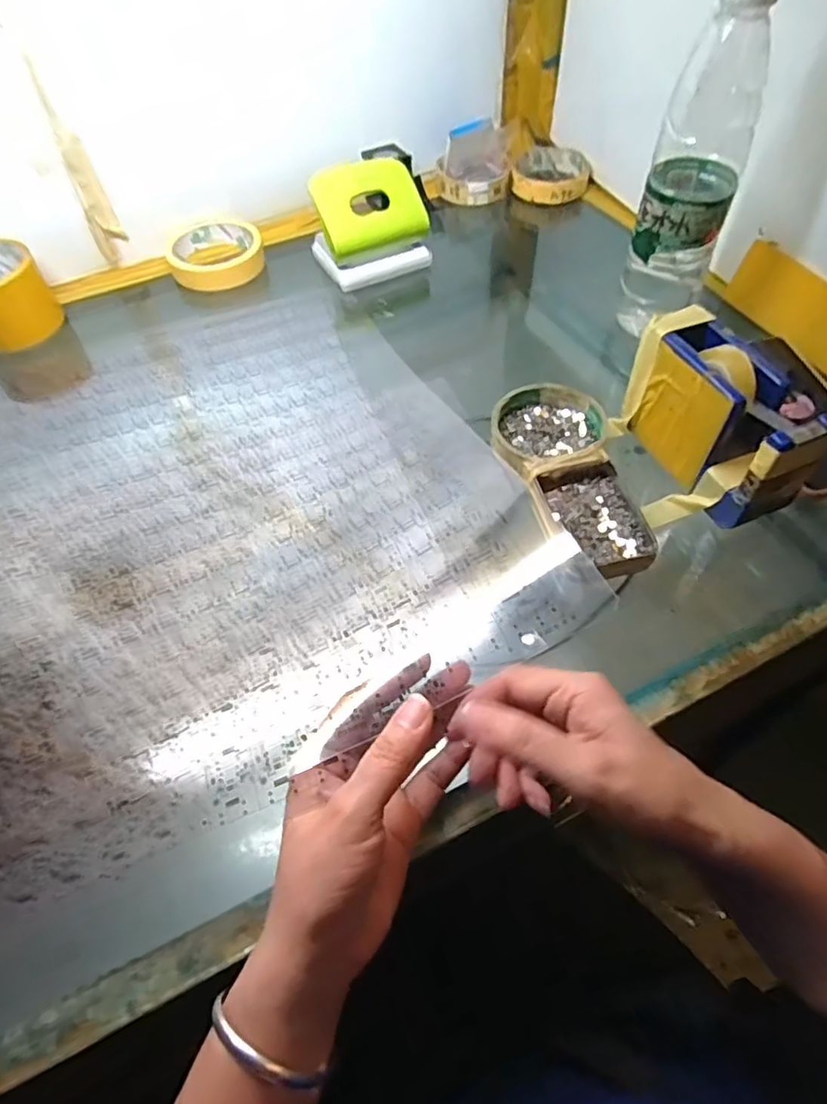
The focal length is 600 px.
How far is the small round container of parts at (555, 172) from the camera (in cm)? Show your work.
Edge pixels: (510, 176), (590, 176)
Actual span ≈ 9.0 cm
Span in pixels = 590 − 510 = 80 px
Depth = focal length × actual span ÷ span in pixels = 600 × 9.0 ÷ 80 = 67.5 cm
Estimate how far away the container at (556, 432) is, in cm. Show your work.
Edge pixels: (491, 431), (606, 431)
Actual span ≈ 8.5 cm
Span in pixels = 606 − 491 = 115 px
Depth = focal length × actual span ÷ span in pixels = 600 × 8.5 ÷ 115 = 44.3 cm
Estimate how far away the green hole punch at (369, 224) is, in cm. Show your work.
Edge pixels: (362, 157), (361, 290)
Actual span ≈ 12.5 cm
Span in pixels = √((362 − 361)² + (290 − 157)²) = 133 px
Depth = focal length × actual span ÷ span in pixels = 600 × 12.5 ÷ 133 = 56.4 cm
